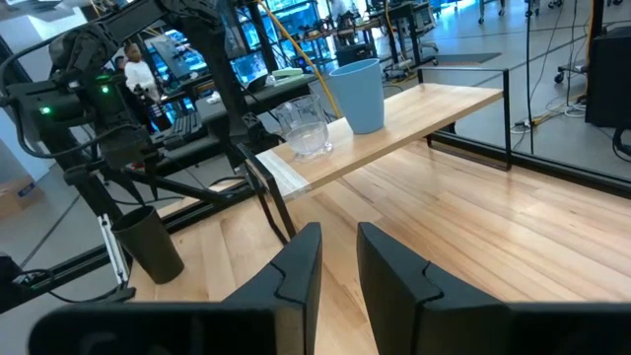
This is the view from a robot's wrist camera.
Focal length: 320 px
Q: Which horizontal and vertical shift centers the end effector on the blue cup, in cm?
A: right 5.2 centimetres, then up 2.9 centimetres
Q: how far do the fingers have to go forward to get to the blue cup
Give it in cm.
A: 40.1 centimetres
